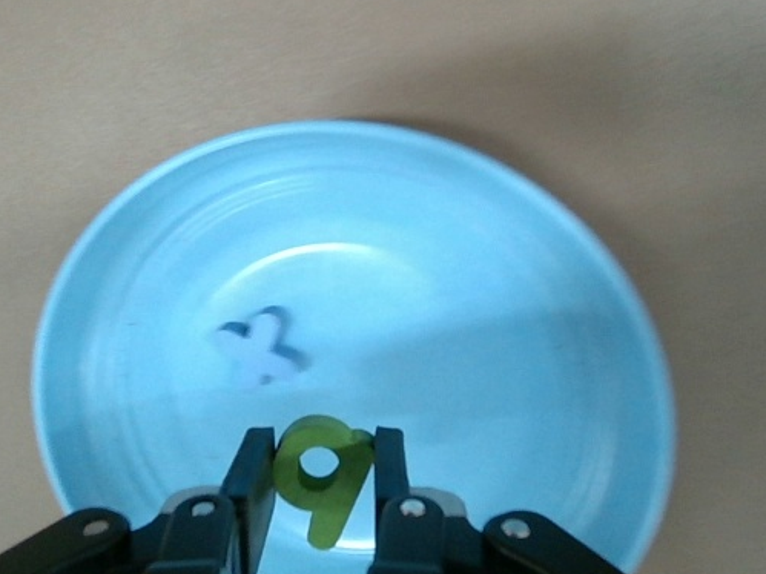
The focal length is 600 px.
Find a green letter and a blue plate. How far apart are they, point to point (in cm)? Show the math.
Green letter: pixel (320, 485), depth ≈ 14.9 cm
Blue plate: pixel (508, 284), depth ≈ 18.4 cm
Gap across the image ≈ 7.4 cm
Depth gap = 18.4 − 14.9 = 3.5 cm
Straight-line distance = √(gap across the image² + depth gap²) = √(7.4² + 3.5²) = 8.2 cm
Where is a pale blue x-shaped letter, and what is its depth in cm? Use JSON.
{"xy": [260, 347], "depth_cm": 19.6}
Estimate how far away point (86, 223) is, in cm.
20.5
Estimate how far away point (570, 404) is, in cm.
18.8
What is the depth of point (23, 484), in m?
0.24
